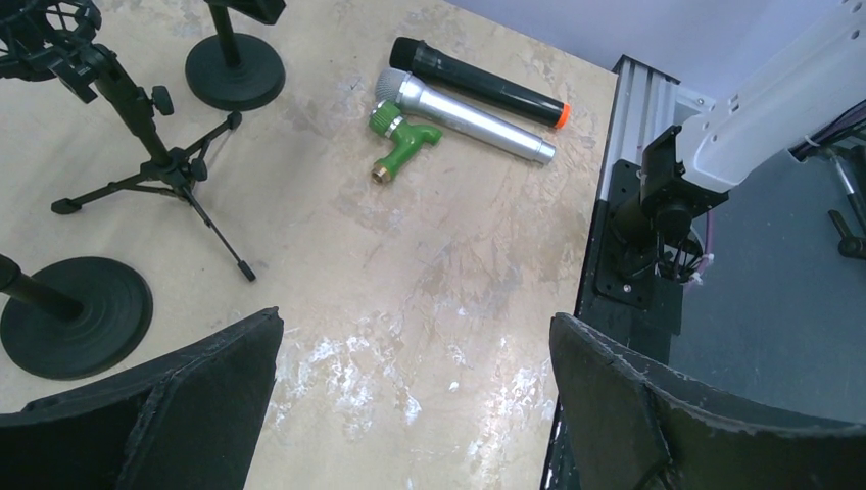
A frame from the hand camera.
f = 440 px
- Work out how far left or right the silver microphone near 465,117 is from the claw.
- Right 4.0 cm
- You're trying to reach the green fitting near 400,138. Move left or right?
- Left
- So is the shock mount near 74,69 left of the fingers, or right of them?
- Left
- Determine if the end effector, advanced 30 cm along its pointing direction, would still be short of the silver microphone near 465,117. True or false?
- True
